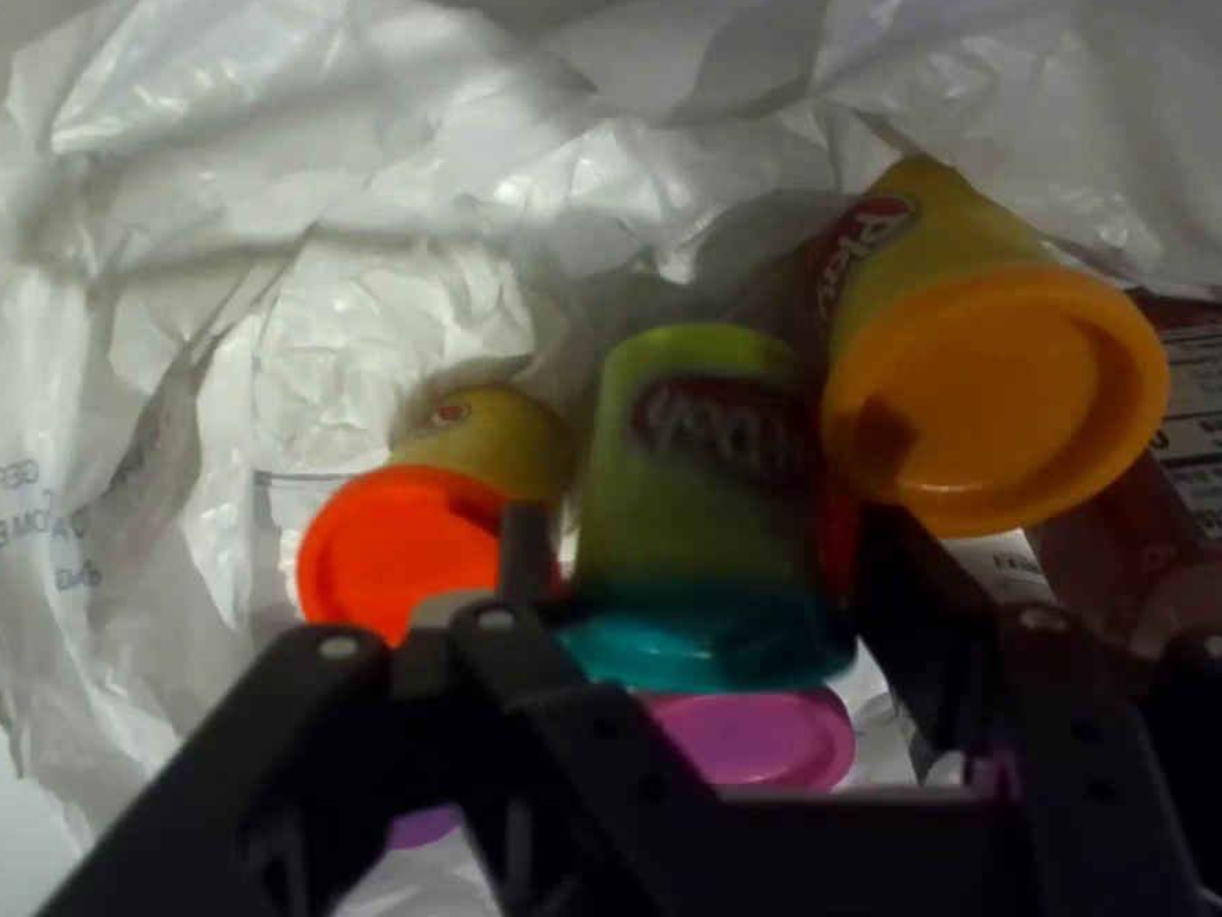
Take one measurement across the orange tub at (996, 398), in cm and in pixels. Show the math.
True size ≈ 6.0 cm
Opposite edges: (817, 270), (1112, 482)
Size in pixels = √((1112 − 817)² + (482 − 270)²) = 363 px
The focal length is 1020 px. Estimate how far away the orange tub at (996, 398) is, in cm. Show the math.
Distance from the camera = focal length × true size / size in pixels = 1020 × 6.0 / 363 = 16.9 cm
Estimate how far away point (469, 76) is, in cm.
16.6
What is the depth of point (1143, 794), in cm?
8.7
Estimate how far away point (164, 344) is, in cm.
18.5
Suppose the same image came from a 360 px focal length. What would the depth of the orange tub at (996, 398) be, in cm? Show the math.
Distance from the camera = focal length × true size / size in pixels = 360 × 6.0 / 363 = 6.0 cm
